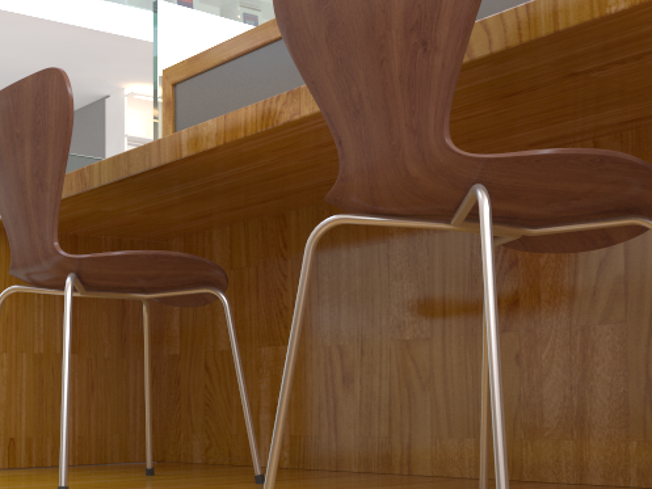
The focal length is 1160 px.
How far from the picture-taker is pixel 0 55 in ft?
29.6

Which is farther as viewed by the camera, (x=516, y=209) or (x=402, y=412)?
(x=402, y=412)

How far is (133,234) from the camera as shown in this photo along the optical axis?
2.90m

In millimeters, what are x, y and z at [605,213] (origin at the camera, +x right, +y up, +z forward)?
(329, 38, 1355)

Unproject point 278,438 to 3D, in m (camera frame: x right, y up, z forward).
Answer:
(-0.06, -0.23, 1.37)

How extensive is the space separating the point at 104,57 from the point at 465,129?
7556 millimetres

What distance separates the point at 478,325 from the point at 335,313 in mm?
431

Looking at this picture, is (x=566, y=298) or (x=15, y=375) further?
(x=15, y=375)

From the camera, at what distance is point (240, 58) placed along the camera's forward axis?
286 centimetres

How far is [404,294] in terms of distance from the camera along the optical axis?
7.31 ft

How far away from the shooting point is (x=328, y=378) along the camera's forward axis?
2.41 m

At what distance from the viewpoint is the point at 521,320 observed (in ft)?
6.46

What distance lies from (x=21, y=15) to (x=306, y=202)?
6.16m

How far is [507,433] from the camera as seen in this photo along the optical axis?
197 cm

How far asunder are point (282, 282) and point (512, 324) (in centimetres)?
72

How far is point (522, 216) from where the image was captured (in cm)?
135

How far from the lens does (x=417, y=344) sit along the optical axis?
2.18 meters

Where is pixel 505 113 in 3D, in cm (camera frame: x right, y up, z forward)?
(26, 19, 171)

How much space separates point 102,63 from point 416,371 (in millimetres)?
7426

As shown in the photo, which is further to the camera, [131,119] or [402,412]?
[131,119]

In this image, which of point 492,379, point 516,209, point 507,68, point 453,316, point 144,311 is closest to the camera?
point 492,379

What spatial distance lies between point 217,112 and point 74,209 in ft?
1.77

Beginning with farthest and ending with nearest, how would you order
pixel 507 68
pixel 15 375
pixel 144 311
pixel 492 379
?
1. pixel 15 375
2. pixel 144 311
3. pixel 507 68
4. pixel 492 379
